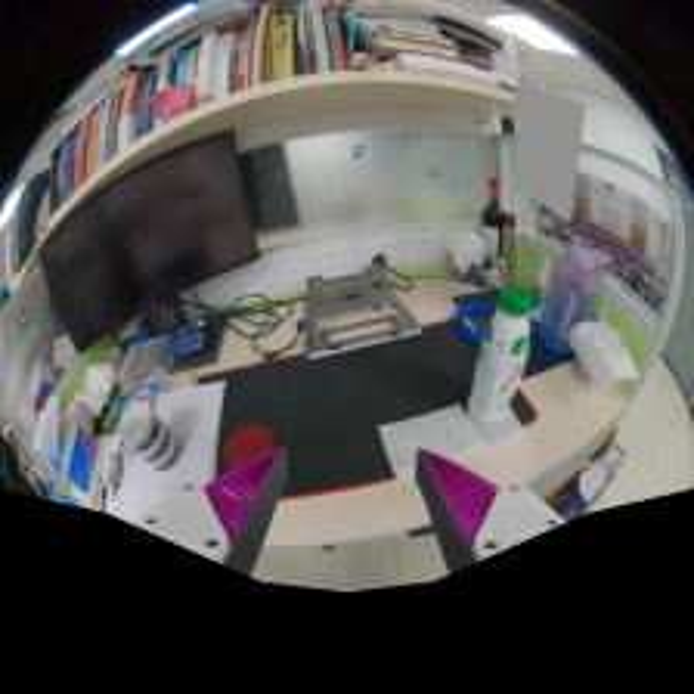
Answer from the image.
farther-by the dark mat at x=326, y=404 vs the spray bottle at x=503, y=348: 17 centimeters
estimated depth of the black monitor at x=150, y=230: 41 centimeters
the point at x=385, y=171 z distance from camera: 56 centimeters
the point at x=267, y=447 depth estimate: 37 centimeters
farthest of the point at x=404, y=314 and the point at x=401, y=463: the point at x=404, y=314
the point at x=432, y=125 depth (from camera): 48 centimeters
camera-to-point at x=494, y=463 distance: 30 centimeters
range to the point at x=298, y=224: 61 centimeters
